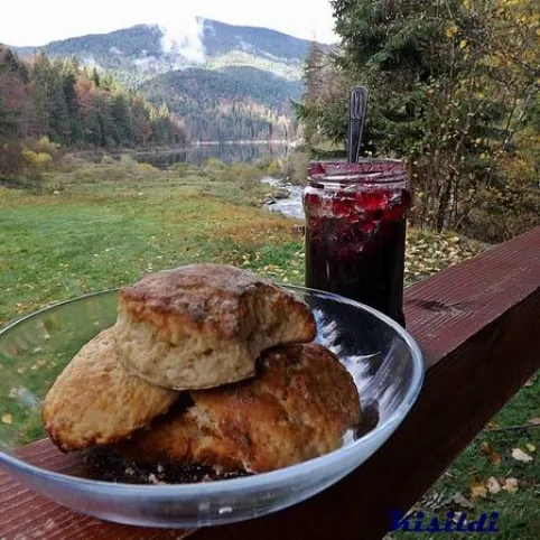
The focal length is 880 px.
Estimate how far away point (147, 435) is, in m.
0.46
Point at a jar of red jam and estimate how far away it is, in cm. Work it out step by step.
Location: (357, 231)
Edge pixels: (348, 163), (368, 305)
Apparent size = √((368 − 348)² + (305 − 163)²) = 143 px
Actual size ≈ 9.9 cm
Distance = focal length × actual size ÷ apparent size = 880 × 9.9 ÷ 143 = 60.9 cm
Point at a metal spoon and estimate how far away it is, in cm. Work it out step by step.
Location: (356, 121)
Edge pixels: (352, 163), (360, 86)
Apparent size = √((360 − 352)² + (163 − 86)²) = 77 px
Actual size ≈ 5.5 cm
Distance = focal length × actual size ÷ apparent size = 880 × 5.5 ÷ 77 = 62.9 cm
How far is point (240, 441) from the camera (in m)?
0.45
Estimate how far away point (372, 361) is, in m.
0.57
